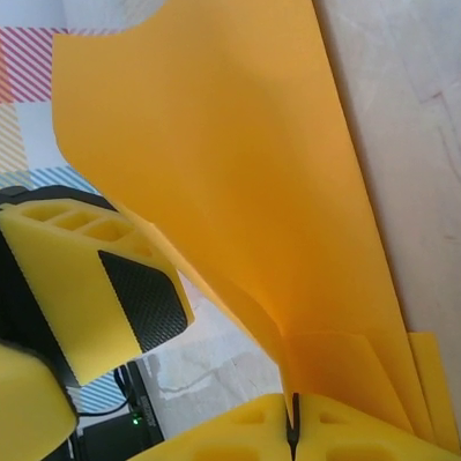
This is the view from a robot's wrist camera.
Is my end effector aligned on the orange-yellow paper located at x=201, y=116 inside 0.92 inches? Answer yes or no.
no
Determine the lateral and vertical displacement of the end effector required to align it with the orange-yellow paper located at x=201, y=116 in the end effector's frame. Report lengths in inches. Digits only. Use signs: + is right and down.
(-0.8, -2.1)
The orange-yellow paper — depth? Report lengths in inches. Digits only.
4.1
